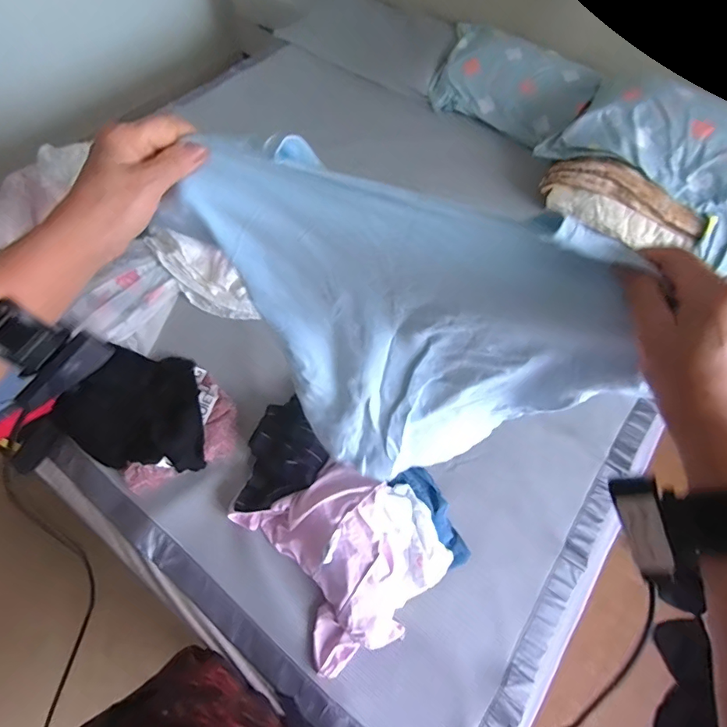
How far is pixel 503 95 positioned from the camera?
155.0 cm

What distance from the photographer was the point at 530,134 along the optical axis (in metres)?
1.520

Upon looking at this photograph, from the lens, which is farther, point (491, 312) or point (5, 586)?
point (5, 586)

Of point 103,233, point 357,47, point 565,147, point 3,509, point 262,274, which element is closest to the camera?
point 103,233

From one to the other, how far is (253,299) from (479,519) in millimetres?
717

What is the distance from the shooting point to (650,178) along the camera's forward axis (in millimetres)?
1250

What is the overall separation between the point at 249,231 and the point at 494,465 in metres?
0.792

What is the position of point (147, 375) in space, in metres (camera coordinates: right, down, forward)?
(-0.477, 0.027, 0.991)

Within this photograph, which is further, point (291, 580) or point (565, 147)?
point (565, 147)

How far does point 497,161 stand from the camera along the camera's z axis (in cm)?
146.3

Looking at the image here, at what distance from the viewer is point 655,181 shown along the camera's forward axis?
1.257m

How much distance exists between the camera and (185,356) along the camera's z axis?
1093 mm

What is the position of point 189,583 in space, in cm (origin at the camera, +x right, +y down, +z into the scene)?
(-33.1, 41.9, 85.5)

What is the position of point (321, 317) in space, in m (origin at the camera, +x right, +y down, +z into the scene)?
(-0.046, -0.052, 0.498)

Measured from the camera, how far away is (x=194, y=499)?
0.918 metres

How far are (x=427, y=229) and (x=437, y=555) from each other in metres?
0.680

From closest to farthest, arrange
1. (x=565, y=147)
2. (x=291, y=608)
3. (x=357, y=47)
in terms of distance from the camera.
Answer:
(x=291, y=608)
(x=565, y=147)
(x=357, y=47)

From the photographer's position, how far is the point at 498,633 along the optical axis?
839mm

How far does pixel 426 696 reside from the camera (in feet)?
2.680

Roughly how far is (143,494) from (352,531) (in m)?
0.443

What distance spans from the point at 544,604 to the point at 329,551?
0.434 meters

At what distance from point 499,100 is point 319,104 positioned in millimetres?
629

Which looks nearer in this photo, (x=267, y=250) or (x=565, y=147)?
(x=267, y=250)
